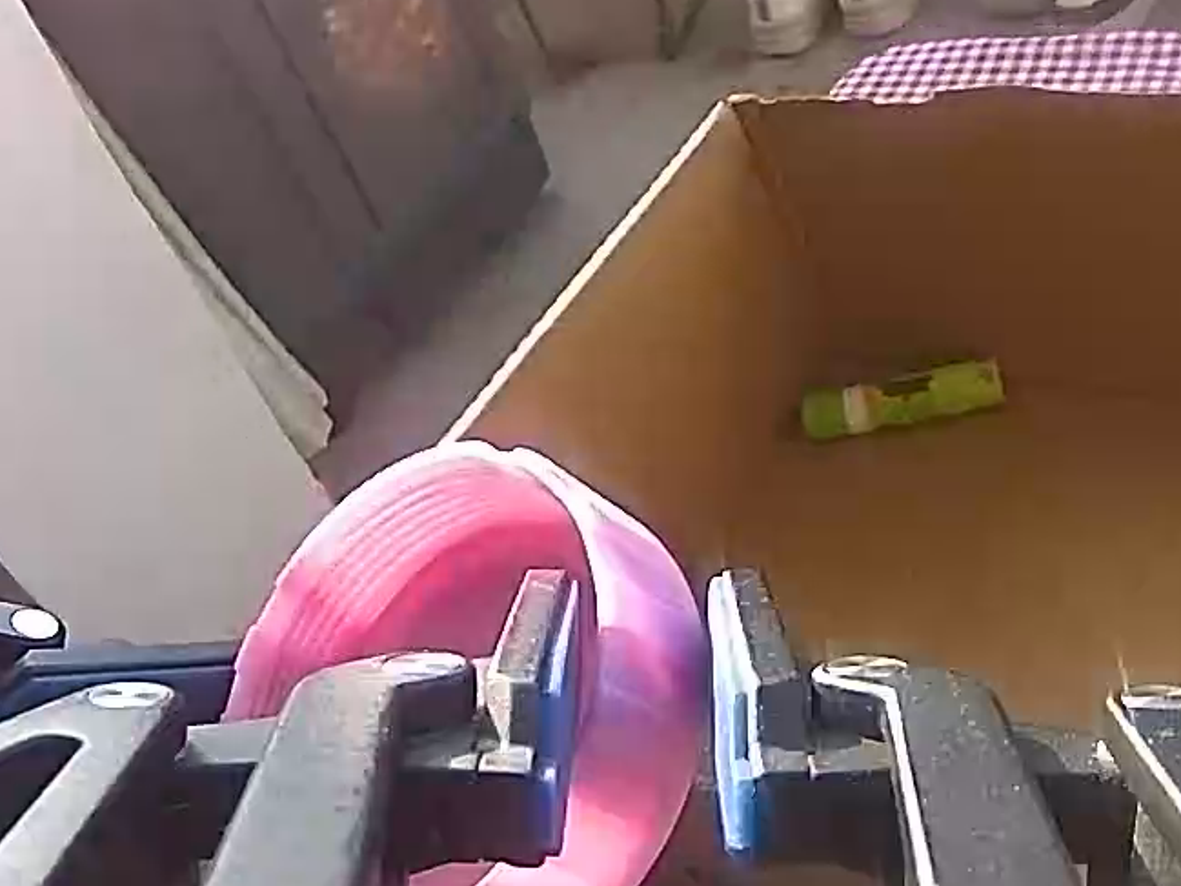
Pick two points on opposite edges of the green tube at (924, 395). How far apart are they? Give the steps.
Real size: about 6.7 cm
Edges: (800, 420), (1002, 380)
Apparent size = sqrt((1002 - 800)^2 + (420 - 380)^2) = 206 px
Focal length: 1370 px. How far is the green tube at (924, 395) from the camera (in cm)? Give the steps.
Depth = focal length * real size / apparent size = 1370 * 6.7 / 206 = 44.6 cm
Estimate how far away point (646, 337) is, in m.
0.40
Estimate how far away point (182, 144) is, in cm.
114.8
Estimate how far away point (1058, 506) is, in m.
0.40
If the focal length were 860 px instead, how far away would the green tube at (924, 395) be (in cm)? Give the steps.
Depth = focal length * real size / apparent size = 860 * 6.7 / 206 = 28.0 cm
